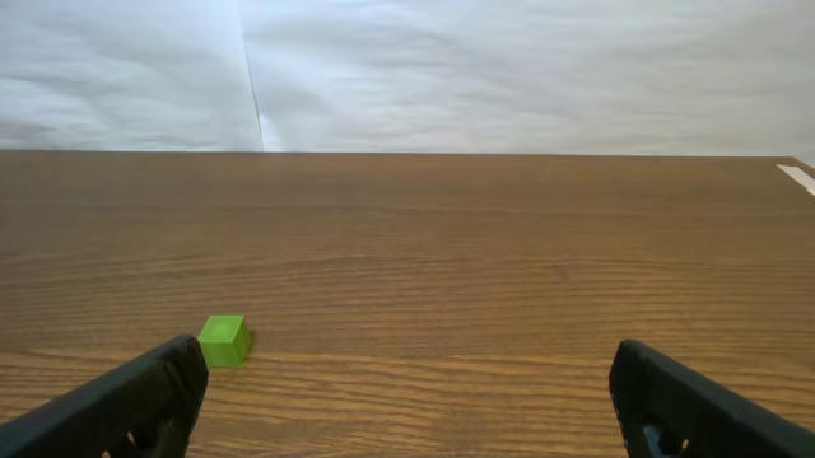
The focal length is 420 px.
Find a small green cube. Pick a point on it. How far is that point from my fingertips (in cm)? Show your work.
Where the fingertips would meet: at (406, 361), depth ≈ 9.9 cm
Small green cube: at (224, 337), depth ≈ 28.9 cm
Forward = object depth − fingertip depth = 28.9 − 9.9 = 19.0 cm
Right of the fingertips ≈ -12.6 cm
Down from the fingertips ≈ 4.2 cm
Straight-line distance = √(forward² + right² + down²) = √(19.0² + (-12.6)² + 4.2²) = 23.2 cm
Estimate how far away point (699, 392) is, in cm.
7.2
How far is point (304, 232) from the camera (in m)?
0.45
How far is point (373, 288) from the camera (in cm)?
37.4
